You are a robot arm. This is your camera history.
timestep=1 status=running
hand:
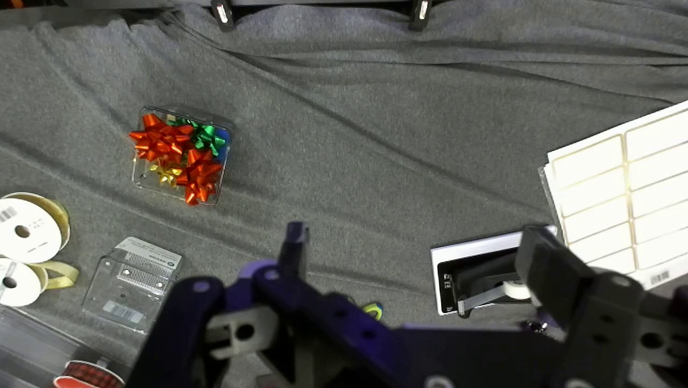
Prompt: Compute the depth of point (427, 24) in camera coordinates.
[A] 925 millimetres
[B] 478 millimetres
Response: [B] 478 millimetres

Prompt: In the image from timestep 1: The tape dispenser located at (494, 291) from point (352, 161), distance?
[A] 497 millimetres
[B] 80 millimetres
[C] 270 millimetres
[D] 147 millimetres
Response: [C] 270 millimetres

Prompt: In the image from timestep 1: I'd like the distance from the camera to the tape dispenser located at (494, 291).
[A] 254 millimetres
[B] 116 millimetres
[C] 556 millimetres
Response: [C] 556 millimetres

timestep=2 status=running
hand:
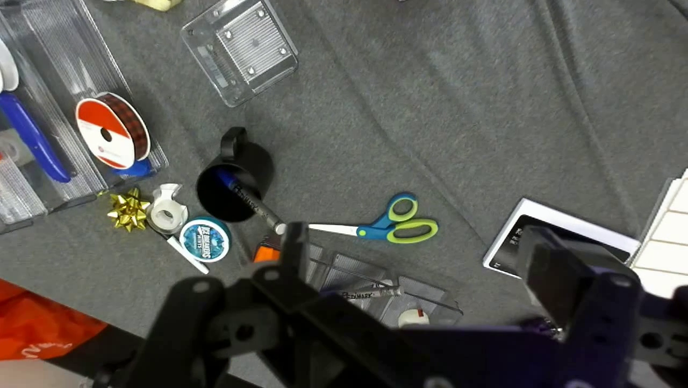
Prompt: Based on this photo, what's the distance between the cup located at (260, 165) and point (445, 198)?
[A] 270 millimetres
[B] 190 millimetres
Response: [A] 270 millimetres

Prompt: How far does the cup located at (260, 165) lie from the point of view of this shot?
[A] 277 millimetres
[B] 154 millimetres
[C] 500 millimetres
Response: [C] 500 millimetres

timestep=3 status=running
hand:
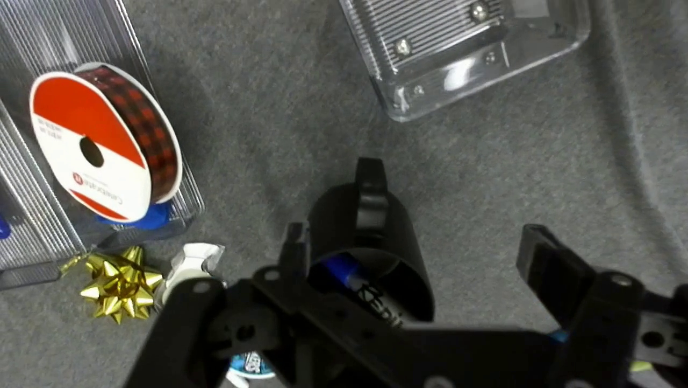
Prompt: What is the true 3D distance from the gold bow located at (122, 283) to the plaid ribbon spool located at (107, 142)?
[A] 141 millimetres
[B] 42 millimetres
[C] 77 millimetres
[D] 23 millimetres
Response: [A] 141 millimetres

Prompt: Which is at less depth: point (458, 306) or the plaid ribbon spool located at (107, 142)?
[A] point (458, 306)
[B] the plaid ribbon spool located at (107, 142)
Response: [B] the plaid ribbon spool located at (107, 142)

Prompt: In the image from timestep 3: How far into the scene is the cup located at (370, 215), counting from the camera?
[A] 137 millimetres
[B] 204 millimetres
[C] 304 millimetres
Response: [B] 204 millimetres

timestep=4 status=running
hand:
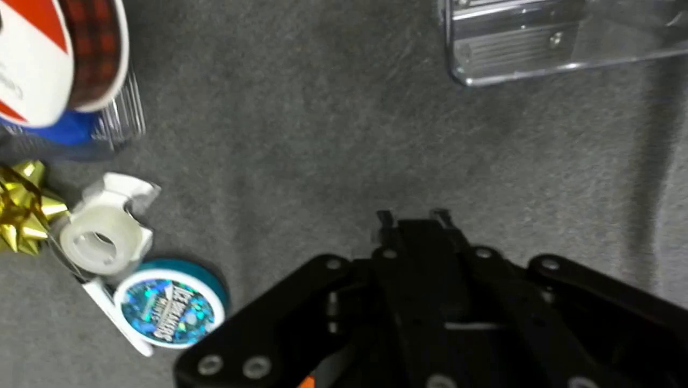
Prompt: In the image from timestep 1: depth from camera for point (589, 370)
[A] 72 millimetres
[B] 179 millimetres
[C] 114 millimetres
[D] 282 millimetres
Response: [A] 72 millimetres

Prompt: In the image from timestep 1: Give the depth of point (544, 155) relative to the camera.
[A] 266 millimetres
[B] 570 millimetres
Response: [B] 570 millimetres

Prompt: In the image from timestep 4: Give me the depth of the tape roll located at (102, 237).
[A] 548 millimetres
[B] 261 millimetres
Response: [B] 261 millimetres

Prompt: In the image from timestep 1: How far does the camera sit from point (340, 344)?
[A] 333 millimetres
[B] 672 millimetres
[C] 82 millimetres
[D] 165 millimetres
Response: [C] 82 millimetres

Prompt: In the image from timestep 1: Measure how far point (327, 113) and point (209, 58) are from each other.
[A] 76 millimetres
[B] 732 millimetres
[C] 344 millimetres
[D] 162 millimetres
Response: [D] 162 millimetres

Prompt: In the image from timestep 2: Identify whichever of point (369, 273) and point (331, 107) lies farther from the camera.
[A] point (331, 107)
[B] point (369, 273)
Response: [B] point (369, 273)

